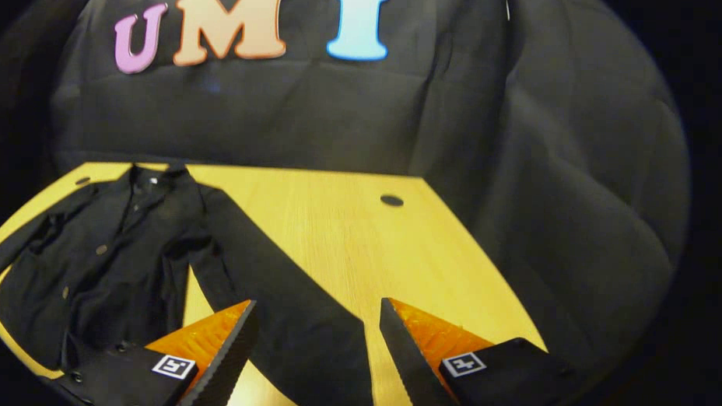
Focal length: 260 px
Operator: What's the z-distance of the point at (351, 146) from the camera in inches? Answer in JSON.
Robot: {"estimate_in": 27.8}
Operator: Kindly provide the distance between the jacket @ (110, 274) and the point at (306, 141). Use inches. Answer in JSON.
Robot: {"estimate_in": 24.0}
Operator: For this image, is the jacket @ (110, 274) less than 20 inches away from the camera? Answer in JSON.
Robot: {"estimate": true}
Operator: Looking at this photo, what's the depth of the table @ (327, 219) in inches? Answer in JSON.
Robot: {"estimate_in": 17.4}
